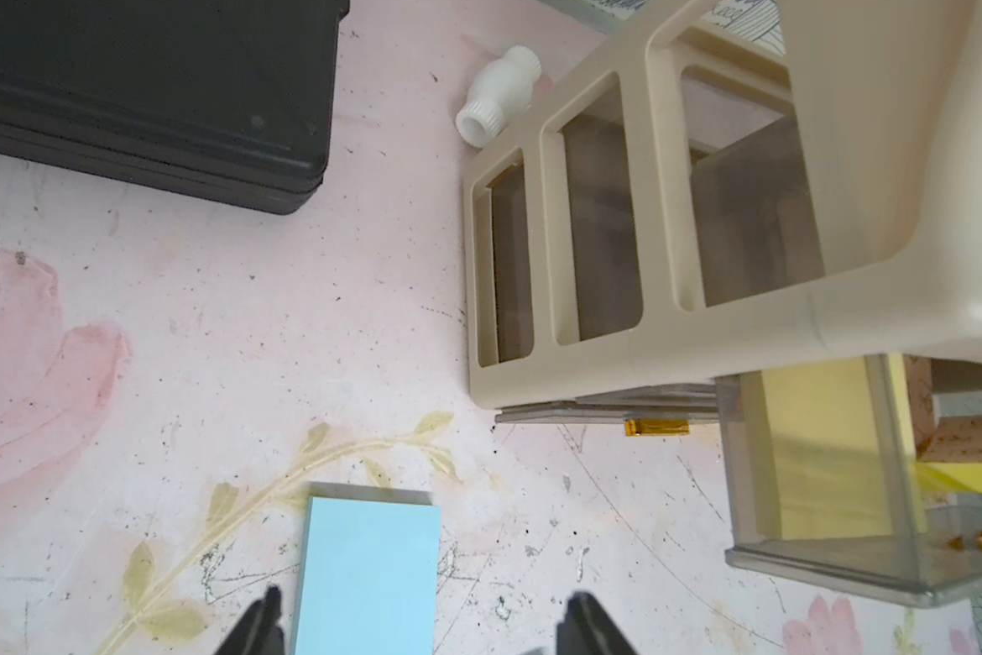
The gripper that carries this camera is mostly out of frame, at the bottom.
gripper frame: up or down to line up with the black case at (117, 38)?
up

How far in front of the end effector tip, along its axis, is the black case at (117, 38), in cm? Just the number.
20.9

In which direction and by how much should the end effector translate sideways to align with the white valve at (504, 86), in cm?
right 5.6

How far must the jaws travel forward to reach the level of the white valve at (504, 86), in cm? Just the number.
34.8

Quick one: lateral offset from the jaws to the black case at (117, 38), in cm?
left 13.4

